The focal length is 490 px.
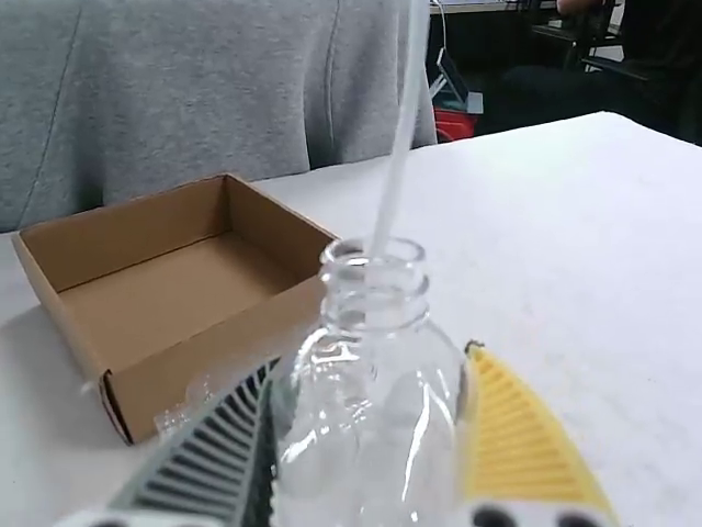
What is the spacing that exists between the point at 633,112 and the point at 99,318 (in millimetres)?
1508

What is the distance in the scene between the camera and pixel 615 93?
1407 mm

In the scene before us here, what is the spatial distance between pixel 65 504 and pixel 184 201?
0.234m

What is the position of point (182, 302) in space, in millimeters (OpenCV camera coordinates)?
(-117, 26, 343)

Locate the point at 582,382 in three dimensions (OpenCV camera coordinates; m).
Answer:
(0.133, 0.068, 0.287)

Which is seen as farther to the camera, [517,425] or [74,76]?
[74,76]

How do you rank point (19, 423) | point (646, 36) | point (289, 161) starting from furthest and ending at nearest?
point (646, 36) > point (289, 161) > point (19, 423)

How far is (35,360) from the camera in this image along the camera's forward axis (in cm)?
29.4

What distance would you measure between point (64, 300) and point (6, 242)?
10.3 centimetres

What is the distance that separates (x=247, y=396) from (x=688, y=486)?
0.779ft

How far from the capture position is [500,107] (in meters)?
1.626

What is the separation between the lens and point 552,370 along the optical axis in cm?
29.4

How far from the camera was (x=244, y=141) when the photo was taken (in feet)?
1.519

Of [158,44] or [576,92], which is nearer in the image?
[158,44]

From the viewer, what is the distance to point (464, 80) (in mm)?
1775

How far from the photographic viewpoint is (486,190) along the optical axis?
491mm

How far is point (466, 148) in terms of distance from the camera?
58.2 cm
